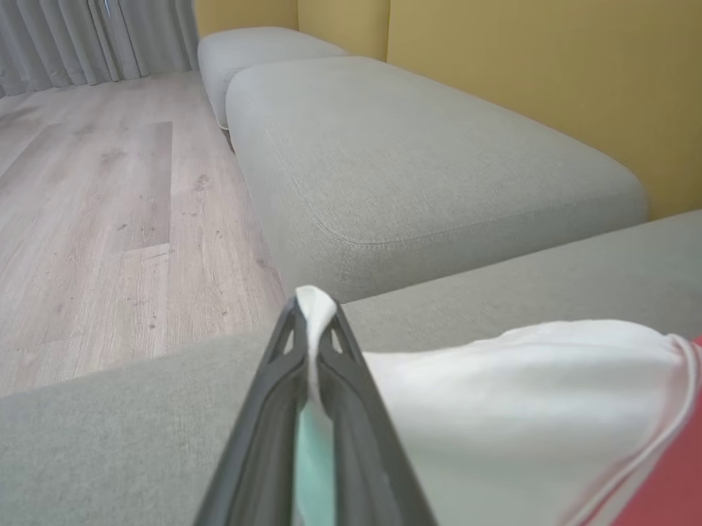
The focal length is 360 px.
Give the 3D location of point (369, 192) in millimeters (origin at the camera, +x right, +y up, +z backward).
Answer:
(24, 97, -505)

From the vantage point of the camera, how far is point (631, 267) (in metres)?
0.36

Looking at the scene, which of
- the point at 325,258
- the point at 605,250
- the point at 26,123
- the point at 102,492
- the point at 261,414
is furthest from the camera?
the point at 26,123

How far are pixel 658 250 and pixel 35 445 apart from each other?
22.46 inches

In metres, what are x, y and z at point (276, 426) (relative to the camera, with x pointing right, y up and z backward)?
(-0.014, -0.031, -0.065)

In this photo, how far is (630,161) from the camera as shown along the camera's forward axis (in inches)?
26.28

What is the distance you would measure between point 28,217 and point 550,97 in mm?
1558

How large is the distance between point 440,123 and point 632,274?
0.44m

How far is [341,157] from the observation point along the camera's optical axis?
23.03 inches

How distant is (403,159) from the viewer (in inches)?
22.32

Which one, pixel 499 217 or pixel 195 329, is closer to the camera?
pixel 499 217

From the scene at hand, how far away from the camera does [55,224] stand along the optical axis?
3.489ft

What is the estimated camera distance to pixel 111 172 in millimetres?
1366

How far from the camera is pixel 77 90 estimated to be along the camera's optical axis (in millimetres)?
2511

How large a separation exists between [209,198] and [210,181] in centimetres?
13.2

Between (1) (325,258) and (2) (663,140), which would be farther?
(2) (663,140)

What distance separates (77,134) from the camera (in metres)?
1.73

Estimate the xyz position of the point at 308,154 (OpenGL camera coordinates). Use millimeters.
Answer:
(-75, 187, -617)

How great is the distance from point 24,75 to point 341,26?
2614mm

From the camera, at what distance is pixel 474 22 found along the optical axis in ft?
3.15

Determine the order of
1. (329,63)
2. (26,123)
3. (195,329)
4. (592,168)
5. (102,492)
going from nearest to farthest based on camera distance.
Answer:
(102,492)
(592,168)
(195,329)
(329,63)
(26,123)

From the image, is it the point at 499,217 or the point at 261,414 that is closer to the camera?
the point at 261,414

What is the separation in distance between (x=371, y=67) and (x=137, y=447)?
117.0 centimetres
